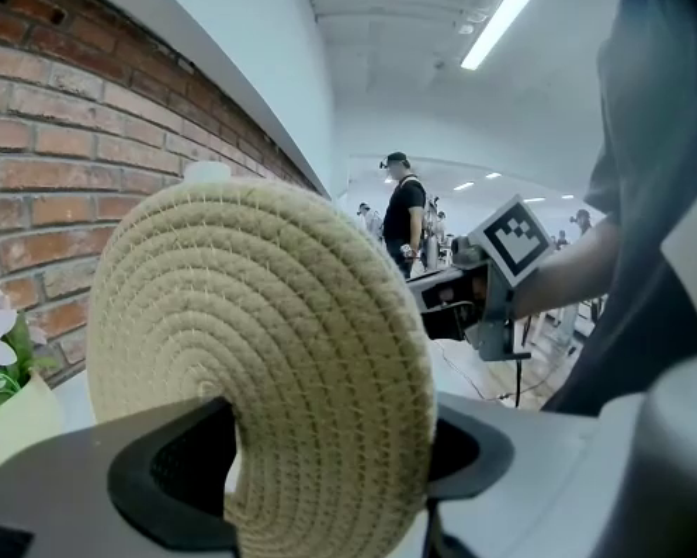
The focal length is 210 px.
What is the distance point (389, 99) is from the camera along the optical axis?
99.39 inches

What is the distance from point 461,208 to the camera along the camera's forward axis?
5164 mm

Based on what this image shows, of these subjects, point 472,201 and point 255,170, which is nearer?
point 255,170

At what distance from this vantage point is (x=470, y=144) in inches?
103.43

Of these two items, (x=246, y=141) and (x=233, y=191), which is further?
(x=246, y=141)

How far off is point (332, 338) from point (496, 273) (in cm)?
17.7

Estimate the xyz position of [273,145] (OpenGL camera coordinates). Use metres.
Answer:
(-0.390, 0.749, -1.023)

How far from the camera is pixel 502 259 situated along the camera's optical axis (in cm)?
17.7

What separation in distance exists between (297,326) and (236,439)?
0.074m

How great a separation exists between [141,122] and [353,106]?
3.125 m

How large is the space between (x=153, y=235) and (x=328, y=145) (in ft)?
8.465

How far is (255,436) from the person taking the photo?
81 millimetres

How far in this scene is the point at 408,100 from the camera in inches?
99.38

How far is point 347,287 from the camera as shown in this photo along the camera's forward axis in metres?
0.075

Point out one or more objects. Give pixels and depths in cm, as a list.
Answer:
- lid (266, 392): 8.0 cm

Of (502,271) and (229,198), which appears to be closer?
(229,198)

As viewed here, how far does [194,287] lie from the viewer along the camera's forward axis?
0.260ft

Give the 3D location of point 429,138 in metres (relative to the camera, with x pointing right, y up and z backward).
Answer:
(1.161, 1.919, -2.631)
